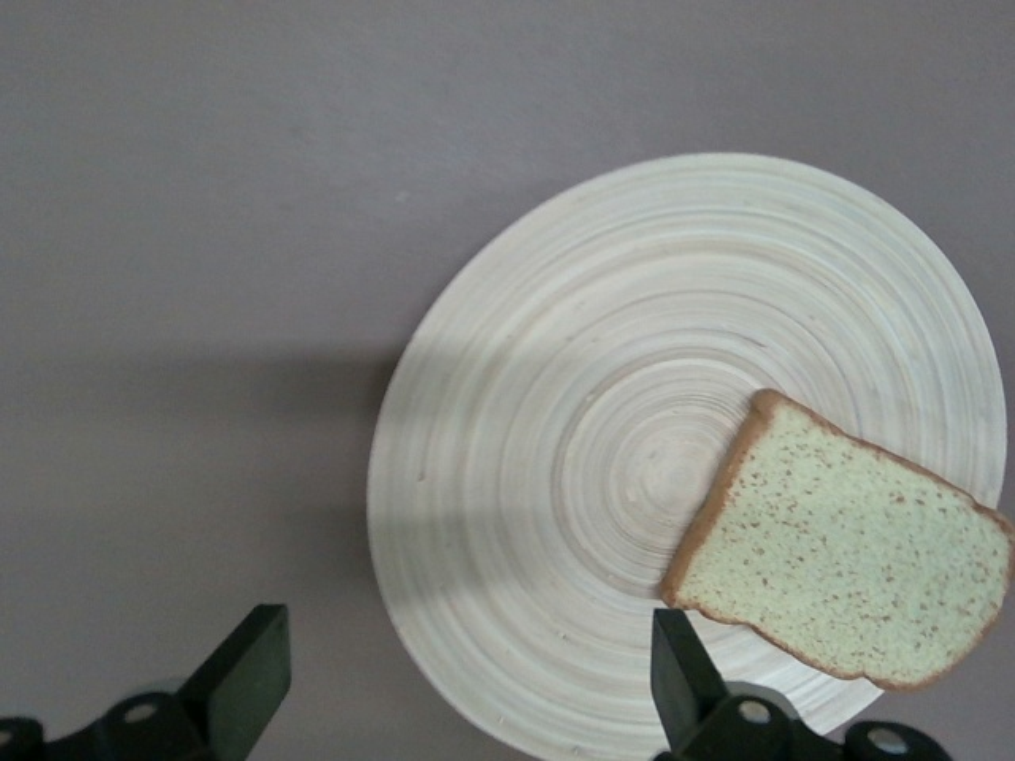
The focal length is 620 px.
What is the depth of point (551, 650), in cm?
30.5
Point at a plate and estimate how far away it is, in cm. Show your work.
Location: (565, 403)
Edges: (396, 627), (927, 238)
Apparent span = √((927 - 396)² + (627 - 238)²) = 658 px
Physical span ≈ 28.8 cm
Distance = focal length × physical span / apparent span = 620 × 28.8 / 658 = 27.1 cm
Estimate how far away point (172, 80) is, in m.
0.253
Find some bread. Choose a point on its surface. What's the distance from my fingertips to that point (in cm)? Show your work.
Where the fingertips would meet: at (473, 620), depth ≈ 16.4 cm
Bread: at (827, 543), depth ≈ 28.8 cm
Forward = object depth - fingertip depth = 28.8 - 16.4 = 12.4 cm
Right of the fingertips ≈ 15.9 cm
Down from the fingertips ≈ 1.1 cm
Total distance = √(forward² + right² + down²) = √(12.4² + 15.9² + 1.1²) = 20.2 cm
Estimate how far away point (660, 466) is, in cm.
30.4
